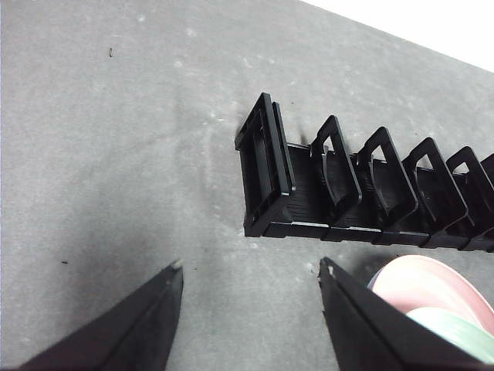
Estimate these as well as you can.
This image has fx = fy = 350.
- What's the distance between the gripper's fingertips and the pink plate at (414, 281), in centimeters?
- 29.6 centimetres
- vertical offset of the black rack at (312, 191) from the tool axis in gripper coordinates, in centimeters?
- 7.7 centimetres down
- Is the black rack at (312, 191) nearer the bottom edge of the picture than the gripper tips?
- no
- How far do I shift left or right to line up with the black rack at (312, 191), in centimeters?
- 6.9 centimetres right
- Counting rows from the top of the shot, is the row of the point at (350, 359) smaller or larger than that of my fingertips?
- larger
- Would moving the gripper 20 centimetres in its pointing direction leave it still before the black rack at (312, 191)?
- yes
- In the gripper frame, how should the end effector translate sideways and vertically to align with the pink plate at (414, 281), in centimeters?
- 16.4 centimetres right / 14.7 centimetres down
